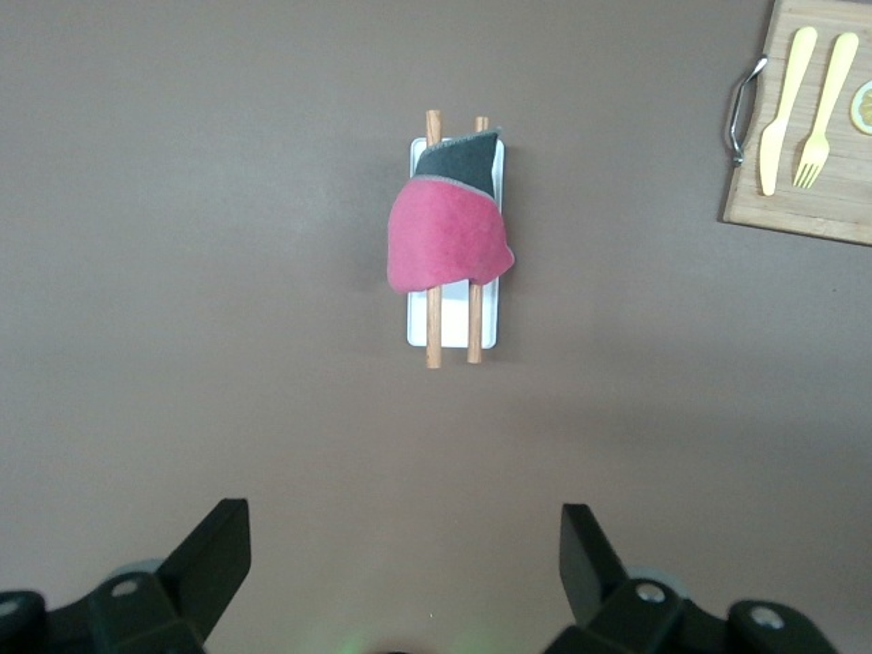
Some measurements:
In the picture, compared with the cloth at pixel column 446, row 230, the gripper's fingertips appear lower.
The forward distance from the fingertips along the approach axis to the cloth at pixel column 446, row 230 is 33.6 cm.
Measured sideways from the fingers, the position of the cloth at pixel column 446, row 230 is 1.5 cm right.
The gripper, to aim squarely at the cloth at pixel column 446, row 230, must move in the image up.
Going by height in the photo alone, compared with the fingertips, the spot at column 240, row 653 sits lower.
